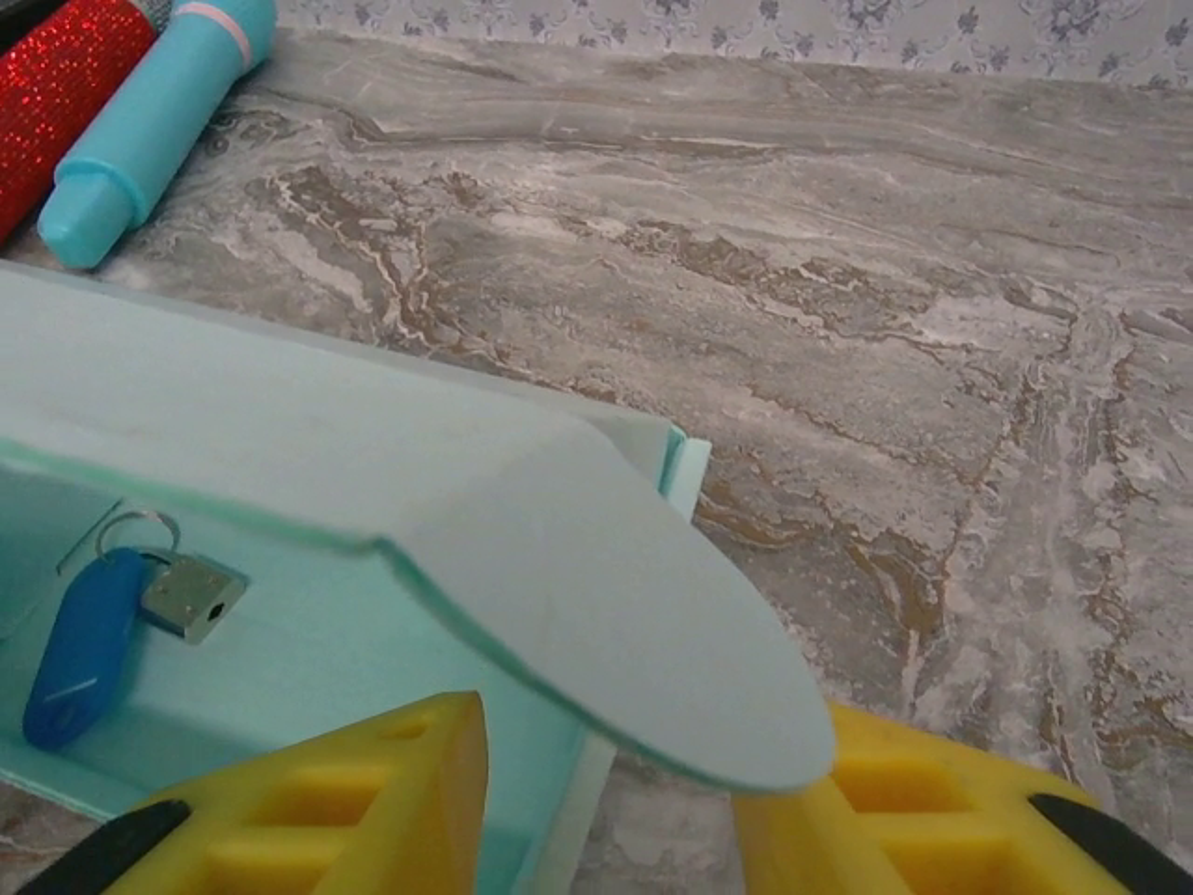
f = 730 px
A gripper closing on the blue key fob @ [77, 685] needs an opening of about 0.016m.
The depth of the blue key fob @ [77, 685] is 0.157m.
The real-world length of the blue key fob @ [77, 685] comes to approximately 0.046m.
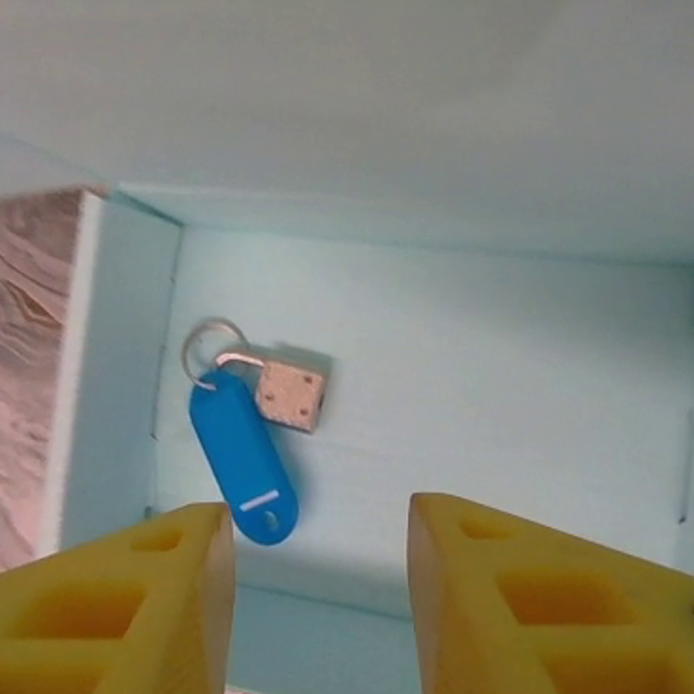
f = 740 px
The depth of the blue key fob @ [245, 463] is 0.195m.
